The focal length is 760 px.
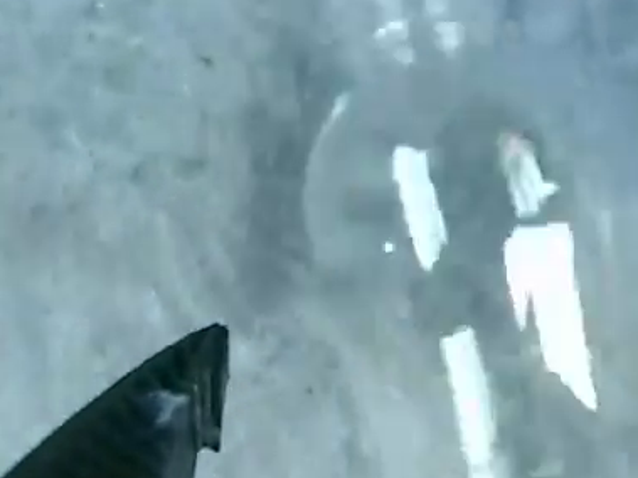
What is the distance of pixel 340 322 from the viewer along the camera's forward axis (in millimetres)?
131

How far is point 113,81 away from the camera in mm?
119

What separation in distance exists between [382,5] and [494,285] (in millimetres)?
48

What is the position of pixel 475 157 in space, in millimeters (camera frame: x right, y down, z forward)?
(24, -13, 118)

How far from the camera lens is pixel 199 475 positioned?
0.146 meters

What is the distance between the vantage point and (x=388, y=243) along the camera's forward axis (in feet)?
0.409

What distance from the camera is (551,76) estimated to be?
0.368ft

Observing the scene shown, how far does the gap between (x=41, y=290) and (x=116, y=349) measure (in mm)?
17

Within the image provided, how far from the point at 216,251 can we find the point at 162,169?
0.017 meters

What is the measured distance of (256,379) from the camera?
0.449ft

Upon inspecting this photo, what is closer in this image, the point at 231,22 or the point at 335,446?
the point at 231,22

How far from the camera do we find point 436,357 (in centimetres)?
13.1

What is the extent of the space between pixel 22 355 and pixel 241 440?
43 mm

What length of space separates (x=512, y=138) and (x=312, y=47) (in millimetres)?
33

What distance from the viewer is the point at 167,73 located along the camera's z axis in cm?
11.8

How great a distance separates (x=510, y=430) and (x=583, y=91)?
0.060m

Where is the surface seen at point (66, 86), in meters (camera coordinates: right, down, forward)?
(-0.041, -0.025, 0.121)

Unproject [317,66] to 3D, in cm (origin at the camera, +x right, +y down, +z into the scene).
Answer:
(0.0, -2.6, 11.5)

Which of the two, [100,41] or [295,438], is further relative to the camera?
[295,438]

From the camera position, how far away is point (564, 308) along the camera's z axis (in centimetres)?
12.5
